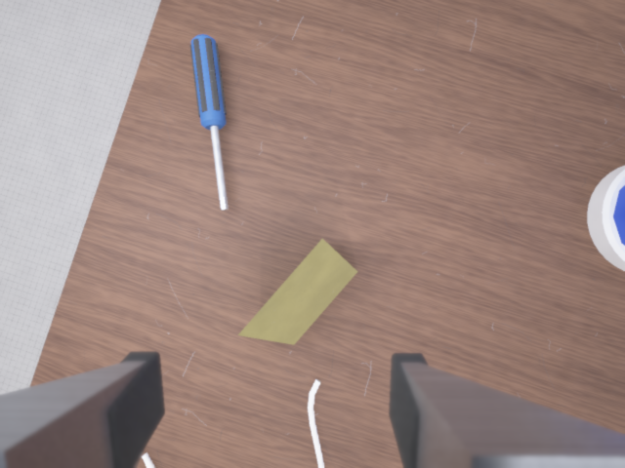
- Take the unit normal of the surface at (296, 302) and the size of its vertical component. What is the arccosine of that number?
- Roughly 66 deg.
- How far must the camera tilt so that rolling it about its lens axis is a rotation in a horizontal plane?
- Roughly 4 deg.
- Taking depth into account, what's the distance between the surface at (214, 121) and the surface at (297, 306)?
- Roughly 15.8 cm.
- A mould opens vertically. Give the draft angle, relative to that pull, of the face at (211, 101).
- Roughly 81 deg.
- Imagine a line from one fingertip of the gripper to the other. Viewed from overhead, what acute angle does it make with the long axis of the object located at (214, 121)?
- Roughly 82 deg.
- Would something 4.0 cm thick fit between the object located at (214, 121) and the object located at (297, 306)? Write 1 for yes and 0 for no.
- 1
